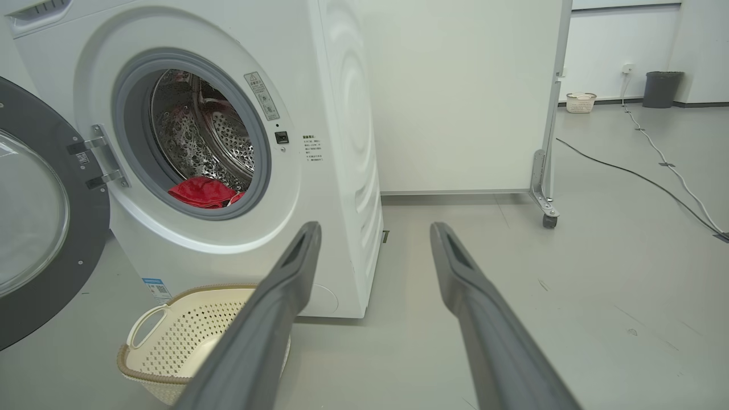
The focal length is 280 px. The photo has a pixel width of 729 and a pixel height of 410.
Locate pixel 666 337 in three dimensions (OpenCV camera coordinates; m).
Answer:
(0.662, 0.247, 0.560)

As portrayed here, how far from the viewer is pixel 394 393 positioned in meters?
0.549

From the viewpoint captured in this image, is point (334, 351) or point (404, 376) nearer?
point (404, 376)

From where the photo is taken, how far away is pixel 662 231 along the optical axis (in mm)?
879

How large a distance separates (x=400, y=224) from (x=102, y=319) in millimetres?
1051

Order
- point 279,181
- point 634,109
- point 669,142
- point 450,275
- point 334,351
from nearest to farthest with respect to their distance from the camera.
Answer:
point 450,275 → point 279,181 → point 334,351 → point 669,142 → point 634,109

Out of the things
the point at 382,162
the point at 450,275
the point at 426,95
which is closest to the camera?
the point at 450,275

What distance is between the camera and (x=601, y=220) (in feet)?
3.242

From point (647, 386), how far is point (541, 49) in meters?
0.949

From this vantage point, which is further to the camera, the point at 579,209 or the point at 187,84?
the point at 579,209

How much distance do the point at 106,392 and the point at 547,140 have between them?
1.496 meters

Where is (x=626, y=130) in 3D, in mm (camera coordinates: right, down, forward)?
(1909, -678, 1917)

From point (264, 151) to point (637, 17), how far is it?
3.762 metres

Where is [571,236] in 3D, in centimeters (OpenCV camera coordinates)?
(71.1, 4.0, 92.4)

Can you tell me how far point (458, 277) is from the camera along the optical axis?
0.086 m

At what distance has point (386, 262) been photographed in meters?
0.931

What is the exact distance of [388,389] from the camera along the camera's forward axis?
0.559 metres

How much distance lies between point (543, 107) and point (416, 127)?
17.22 inches

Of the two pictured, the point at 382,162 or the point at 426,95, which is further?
the point at 382,162

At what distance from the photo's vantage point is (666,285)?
0.681 meters

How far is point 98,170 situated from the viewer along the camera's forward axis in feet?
1.853

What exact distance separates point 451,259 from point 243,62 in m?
0.512

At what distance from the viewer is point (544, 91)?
922 millimetres
